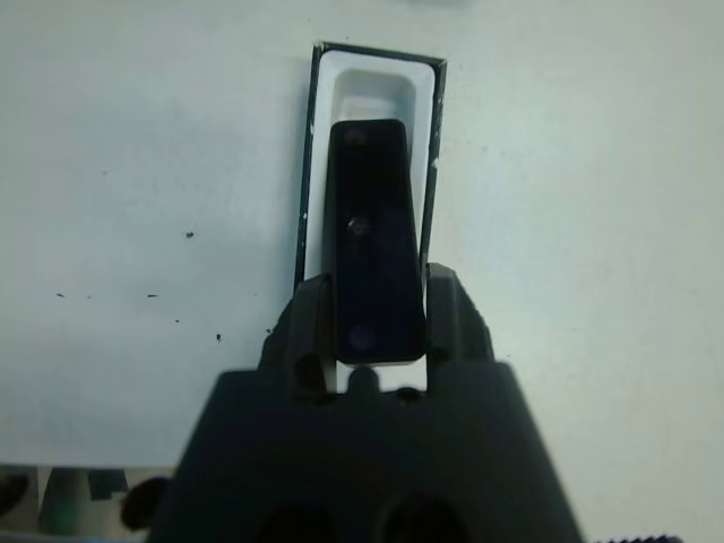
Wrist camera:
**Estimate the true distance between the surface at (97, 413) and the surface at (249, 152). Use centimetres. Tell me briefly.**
They're about 12.7cm apart.

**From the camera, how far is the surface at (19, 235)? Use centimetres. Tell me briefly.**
That's 13.4cm.

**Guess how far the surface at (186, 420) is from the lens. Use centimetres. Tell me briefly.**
I'd say 14.4cm.

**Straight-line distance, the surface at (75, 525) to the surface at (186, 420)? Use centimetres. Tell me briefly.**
That's roughly 6.5cm.

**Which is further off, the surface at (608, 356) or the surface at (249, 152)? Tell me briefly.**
I'd go with the surface at (608, 356).

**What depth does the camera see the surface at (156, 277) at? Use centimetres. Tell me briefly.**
14.0cm or so.

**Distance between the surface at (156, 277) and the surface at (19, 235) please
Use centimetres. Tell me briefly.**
5.8cm or so.

